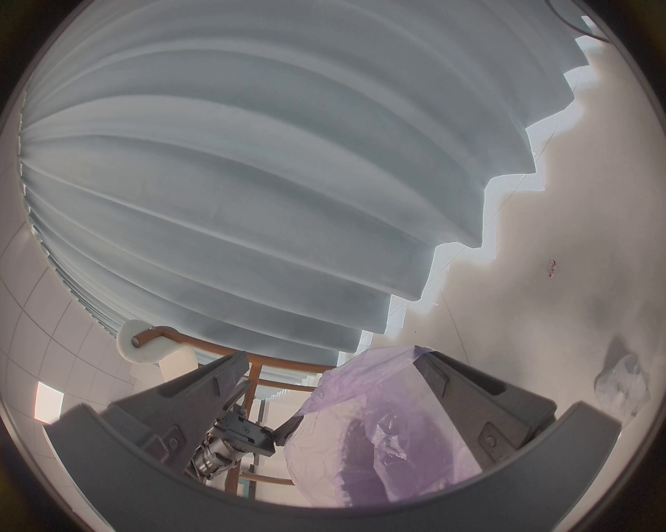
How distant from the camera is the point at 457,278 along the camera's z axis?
1.295 feet

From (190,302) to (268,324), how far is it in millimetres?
292

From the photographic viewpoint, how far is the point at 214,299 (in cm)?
54.7

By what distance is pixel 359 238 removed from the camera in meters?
0.389

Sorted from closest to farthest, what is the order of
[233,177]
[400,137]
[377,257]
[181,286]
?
[400,137] → [233,177] → [377,257] → [181,286]

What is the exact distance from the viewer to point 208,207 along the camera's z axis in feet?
1.006

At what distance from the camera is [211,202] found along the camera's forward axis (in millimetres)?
307

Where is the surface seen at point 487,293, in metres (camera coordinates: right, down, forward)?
(0.330, 0.060, 0.306)

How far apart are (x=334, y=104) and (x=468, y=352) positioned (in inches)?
20.67

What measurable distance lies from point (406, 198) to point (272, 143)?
23.6 centimetres

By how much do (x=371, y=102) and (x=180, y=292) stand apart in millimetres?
755

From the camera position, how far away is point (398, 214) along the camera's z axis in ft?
1.194

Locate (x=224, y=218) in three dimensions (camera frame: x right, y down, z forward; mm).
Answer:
(-211, -93, 318)

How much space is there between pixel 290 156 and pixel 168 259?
0.434 metres

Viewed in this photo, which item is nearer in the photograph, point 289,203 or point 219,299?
point 289,203

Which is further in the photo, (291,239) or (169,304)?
(169,304)

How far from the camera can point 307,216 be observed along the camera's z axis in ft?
1.173

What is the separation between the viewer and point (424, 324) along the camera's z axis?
1.483 ft

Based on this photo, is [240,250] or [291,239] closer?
[291,239]

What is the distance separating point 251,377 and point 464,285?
0.615m

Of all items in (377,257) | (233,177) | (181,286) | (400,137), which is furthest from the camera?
(181,286)

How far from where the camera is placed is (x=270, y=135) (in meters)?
0.226

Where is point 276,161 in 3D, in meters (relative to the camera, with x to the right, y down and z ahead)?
(-0.104, -0.197, 0.306)
